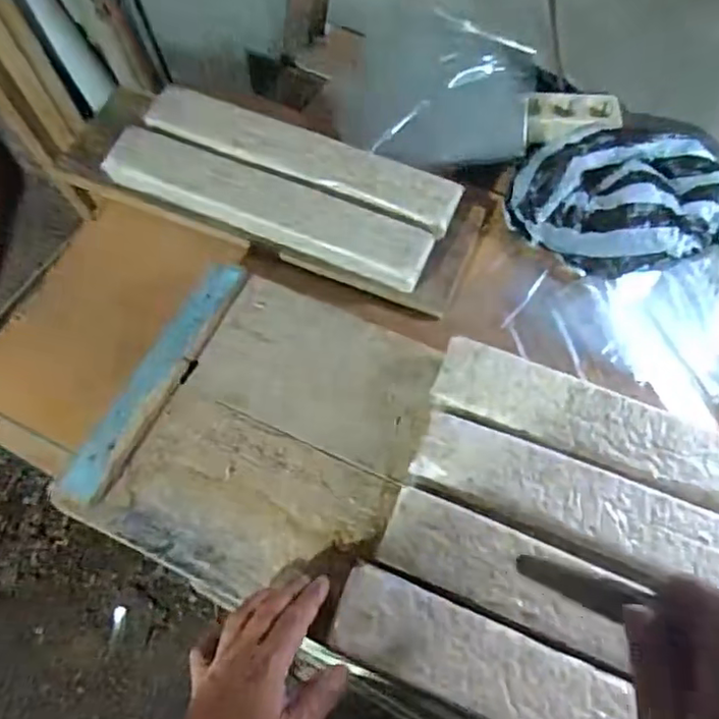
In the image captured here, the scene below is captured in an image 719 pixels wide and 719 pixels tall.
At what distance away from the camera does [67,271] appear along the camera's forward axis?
67.3 cm

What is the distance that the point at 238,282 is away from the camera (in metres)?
0.65

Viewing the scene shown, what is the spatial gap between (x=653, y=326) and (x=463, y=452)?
30.2 centimetres

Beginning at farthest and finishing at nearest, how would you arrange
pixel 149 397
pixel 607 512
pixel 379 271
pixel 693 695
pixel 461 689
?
pixel 379 271
pixel 149 397
pixel 607 512
pixel 461 689
pixel 693 695

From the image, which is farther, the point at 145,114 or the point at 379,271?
the point at 145,114

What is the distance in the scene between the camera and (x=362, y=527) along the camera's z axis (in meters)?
0.55

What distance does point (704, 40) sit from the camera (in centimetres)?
74.4

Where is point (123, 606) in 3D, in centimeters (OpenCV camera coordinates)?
(-48.6, 50.9, 129.7)

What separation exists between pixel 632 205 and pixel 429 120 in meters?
0.27

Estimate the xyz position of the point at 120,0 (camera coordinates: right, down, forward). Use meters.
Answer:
(-0.405, -0.609, 1.068)

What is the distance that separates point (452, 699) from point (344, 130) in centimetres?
72.1

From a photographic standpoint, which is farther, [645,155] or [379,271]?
[645,155]

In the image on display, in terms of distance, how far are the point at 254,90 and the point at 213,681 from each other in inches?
37.49

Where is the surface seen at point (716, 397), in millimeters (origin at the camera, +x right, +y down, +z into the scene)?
(368, 39, 649)

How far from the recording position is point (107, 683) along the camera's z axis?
1.24 m

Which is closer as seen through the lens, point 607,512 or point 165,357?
point 607,512

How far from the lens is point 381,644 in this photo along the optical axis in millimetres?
465

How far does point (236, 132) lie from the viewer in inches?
28.90

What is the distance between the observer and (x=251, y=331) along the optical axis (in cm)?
62.7

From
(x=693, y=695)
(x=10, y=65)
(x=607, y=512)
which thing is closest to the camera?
(x=693, y=695)

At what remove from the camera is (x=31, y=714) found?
48.43 inches

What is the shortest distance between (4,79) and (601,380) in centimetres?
125.9

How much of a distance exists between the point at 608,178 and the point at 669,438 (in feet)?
1.10
